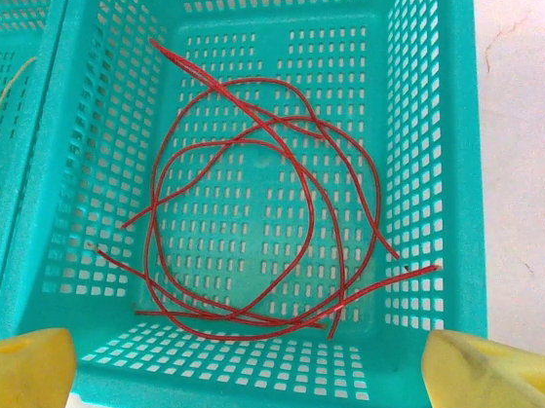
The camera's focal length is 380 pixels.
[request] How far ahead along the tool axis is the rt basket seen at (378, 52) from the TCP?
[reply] approx. 280 mm
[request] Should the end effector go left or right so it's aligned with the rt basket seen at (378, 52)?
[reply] right
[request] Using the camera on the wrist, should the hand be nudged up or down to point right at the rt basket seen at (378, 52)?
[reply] up
